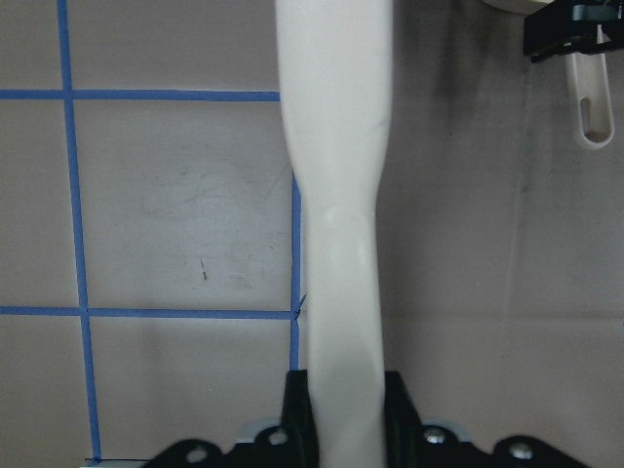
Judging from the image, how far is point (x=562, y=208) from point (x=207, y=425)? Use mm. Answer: Around 479 millimeters.
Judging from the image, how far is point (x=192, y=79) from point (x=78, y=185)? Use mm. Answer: Around 171 millimeters.
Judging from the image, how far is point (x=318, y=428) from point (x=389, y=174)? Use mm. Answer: Around 377 millimeters.
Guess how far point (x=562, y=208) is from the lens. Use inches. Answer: Its depth is about 19.4 inches.
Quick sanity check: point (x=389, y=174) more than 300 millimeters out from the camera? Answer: Yes.
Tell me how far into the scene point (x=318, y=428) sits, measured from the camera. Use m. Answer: Somewhere near 0.141 meters.
